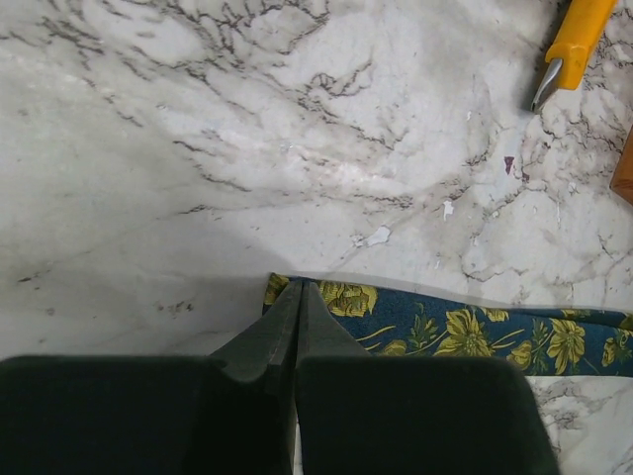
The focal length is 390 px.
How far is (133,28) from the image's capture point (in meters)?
0.112

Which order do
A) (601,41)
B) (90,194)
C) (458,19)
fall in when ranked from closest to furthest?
(90,194) → (458,19) → (601,41)

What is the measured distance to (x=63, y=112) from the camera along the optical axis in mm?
108

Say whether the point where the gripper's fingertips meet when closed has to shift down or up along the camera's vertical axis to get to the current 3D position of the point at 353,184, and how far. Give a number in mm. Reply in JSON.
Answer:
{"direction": "up", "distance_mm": 42}

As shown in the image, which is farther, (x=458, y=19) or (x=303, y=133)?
(x=458, y=19)

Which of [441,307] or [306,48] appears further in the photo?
[441,307]

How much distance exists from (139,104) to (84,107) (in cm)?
1.5

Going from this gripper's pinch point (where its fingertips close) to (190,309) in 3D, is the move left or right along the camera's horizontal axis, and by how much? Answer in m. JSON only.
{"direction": "left", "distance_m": 0.039}

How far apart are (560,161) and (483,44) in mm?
89

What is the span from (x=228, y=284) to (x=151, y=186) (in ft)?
0.142

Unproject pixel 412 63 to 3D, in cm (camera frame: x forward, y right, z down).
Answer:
(16.0, 3.9, -7.4)

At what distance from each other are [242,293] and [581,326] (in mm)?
220

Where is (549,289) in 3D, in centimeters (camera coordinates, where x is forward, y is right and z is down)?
(24.1, 14.4, 3.0)

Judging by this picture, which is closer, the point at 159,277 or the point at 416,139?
the point at 159,277

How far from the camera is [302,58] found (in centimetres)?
13.7

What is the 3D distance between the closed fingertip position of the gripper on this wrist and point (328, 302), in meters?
0.016

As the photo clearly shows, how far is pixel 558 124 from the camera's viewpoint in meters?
0.212

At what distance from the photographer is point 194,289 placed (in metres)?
0.136

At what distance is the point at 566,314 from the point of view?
0.826 ft

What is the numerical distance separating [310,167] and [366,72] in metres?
0.044

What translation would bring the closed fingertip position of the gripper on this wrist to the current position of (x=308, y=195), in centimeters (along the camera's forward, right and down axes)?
(0.0, 0.2, -3.7)

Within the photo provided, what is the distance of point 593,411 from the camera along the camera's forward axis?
306 millimetres

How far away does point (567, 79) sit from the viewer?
185mm

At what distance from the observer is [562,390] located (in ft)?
0.903

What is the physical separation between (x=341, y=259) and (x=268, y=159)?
52mm

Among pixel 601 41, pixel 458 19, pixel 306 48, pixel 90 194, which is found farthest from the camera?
pixel 601 41

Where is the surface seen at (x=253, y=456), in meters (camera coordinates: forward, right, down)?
(0.066, -0.011, 0.037)
